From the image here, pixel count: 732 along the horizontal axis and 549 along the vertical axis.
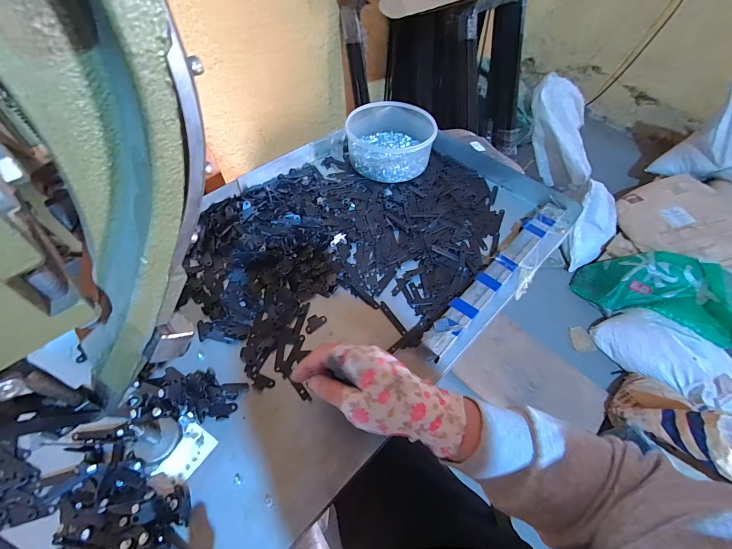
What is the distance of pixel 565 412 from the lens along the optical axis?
3.758ft

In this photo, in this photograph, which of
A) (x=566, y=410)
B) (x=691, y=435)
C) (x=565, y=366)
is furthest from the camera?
(x=565, y=366)

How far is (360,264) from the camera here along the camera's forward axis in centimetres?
47.6

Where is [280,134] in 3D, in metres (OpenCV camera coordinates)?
(-0.349, -0.572, 1.417)

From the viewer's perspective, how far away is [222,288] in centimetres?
44.9

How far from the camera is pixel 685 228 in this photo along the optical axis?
146.9 centimetres

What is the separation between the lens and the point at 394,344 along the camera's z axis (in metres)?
0.41

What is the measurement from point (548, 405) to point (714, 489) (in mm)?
1028

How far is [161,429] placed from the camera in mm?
333

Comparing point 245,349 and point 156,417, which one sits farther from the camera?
point 245,349

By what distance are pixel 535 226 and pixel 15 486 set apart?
0.66 metres

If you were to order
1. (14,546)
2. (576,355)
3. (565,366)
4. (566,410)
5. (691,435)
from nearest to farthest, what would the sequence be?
(14,546) < (691,435) < (566,410) < (565,366) < (576,355)

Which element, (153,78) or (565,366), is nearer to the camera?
(153,78)

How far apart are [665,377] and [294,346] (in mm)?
1390

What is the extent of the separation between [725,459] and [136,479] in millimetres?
1275

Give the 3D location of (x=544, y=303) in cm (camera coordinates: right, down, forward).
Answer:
(82.4, 13.5, 159.4)

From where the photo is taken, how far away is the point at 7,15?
11.1 cm

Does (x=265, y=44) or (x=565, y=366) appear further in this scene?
(x=565, y=366)

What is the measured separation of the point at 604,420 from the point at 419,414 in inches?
46.55

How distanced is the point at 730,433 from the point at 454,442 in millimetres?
1119

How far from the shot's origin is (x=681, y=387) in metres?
1.16

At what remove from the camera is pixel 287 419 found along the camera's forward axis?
359mm

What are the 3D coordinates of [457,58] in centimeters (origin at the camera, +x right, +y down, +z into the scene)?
(35.4, -84.1, 135.1)
